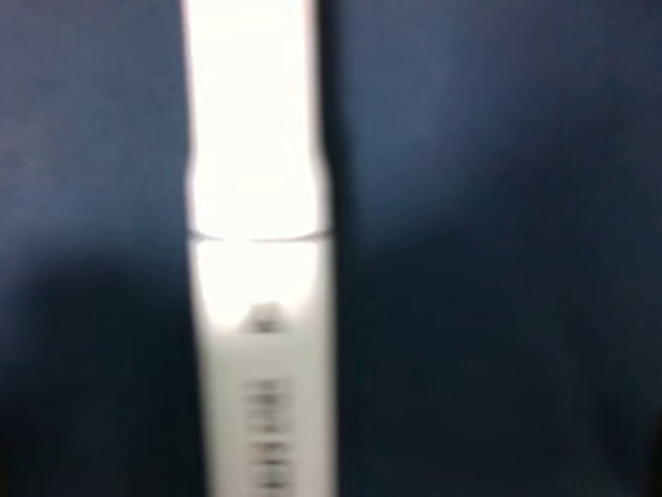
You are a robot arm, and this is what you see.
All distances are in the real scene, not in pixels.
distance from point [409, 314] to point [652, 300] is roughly 1.4in
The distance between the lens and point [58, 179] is 5.0in.
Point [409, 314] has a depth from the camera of 5.3in.
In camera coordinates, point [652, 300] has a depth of 5.4in.
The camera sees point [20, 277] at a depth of 5.1in.
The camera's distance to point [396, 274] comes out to 5.2in.
